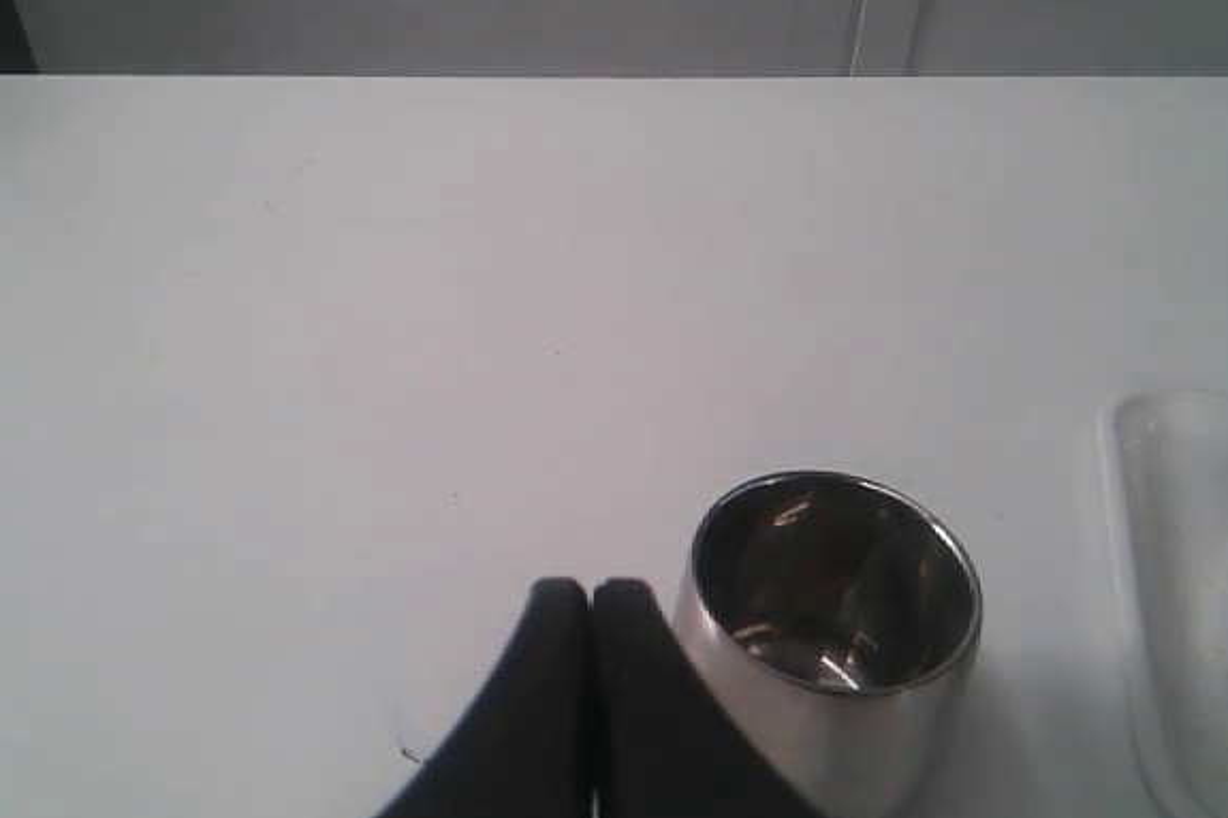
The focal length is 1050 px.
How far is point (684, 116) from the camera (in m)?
0.613
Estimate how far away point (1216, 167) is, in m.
0.569
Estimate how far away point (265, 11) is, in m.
0.938
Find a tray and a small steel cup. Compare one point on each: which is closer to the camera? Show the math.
Tray: at (1182, 449), depth ≈ 38.2 cm
Small steel cup: at (825, 616), depth ≈ 29.1 cm
Comparison: 29.1 < 38.2
Closer: small steel cup
